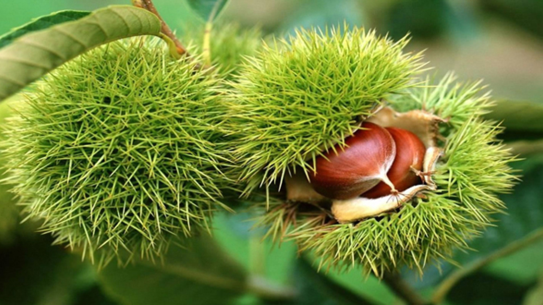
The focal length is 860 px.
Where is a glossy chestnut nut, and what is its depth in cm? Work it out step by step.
Position in the image: (355, 164)
Endpoints: (316, 190), (392, 138)
Span in the image = sqrt((392 - 316)^2 + (190 - 138)^2) = 92 px
Real span: about 2.8 cm
Depth = focal length * real span / span in the image = 860 * 2.8 / 92 = 26.2 cm
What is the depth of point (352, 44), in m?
0.263
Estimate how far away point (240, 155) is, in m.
0.266
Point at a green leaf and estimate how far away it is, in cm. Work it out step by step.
Position in the image: (179, 277)
Endpoints: (102, 285), (244, 271)
Span in the image = sqrt((244 - 102)^2 + (285 - 271)^2) = 143 px
Real span: about 5.8 cm
Depth = focal length * real span / span in the image = 860 * 5.8 / 143 = 34.9 cm
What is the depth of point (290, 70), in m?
0.257
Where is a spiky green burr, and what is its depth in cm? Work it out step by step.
Position in the image: (328, 112)
Endpoints: (239, 77), (491, 216)
Span in the image = sqrt((491 - 239)^2 + (216 - 77)^2) = 288 px
Real span: about 8.8 cm
Depth = focal length * real span / span in the image = 860 * 8.8 / 288 = 26.3 cm
